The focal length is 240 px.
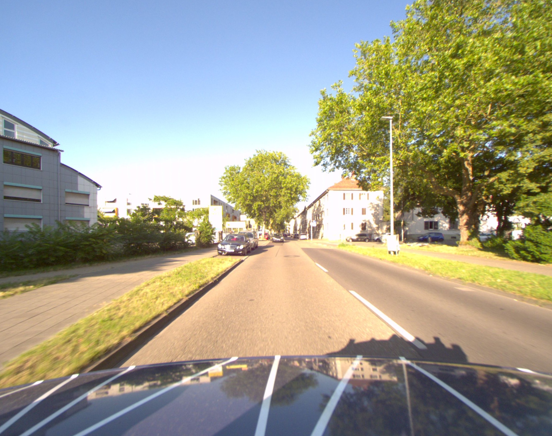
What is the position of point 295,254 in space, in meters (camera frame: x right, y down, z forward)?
(1.37, 2.60, 16.84)

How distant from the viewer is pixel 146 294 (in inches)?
237

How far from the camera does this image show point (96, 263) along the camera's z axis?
11082 millimetres

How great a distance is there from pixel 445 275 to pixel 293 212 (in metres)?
66.2

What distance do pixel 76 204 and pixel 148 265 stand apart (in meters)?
24.8

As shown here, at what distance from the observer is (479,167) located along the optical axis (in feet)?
71.0

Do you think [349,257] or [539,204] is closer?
[539,204]

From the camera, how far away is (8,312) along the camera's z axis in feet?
15.5

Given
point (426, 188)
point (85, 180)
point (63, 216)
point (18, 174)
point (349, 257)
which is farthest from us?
point (85, 180)

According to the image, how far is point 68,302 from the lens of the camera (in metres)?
5.38

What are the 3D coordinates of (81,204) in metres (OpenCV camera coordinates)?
(-22.89, -1.56, 28.88)

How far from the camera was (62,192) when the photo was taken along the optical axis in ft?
89.1

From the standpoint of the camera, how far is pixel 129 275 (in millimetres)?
8574

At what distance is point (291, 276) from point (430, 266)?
20.3 ft

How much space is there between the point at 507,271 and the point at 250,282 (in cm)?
1064

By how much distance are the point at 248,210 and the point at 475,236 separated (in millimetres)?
34112

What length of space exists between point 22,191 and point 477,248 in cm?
4095

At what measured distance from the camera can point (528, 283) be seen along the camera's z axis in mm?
6845

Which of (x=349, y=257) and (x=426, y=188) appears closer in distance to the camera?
(x=349, y=257)

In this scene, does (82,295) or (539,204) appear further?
(539,204)

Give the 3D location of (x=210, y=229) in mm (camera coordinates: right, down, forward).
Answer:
(-6023, 1133, 22275)

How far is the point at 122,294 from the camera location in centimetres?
610

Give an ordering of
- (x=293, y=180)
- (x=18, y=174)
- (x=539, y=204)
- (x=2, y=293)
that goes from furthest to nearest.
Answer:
(x=293, y=180), (x=18, y=174), (x=539, y=204), (x=2, y=293)
